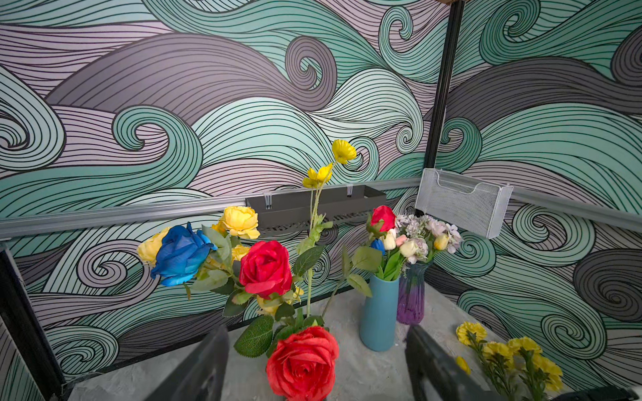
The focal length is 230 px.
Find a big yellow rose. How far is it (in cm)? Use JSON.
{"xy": [239, 219], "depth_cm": 34.1}
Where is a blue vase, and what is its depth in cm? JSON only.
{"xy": [378, 313], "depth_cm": 60.9}
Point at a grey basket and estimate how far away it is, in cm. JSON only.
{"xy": [466, 201], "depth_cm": 72.2}
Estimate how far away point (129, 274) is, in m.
0.566
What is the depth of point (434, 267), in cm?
96.3
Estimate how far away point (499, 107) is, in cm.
68.8
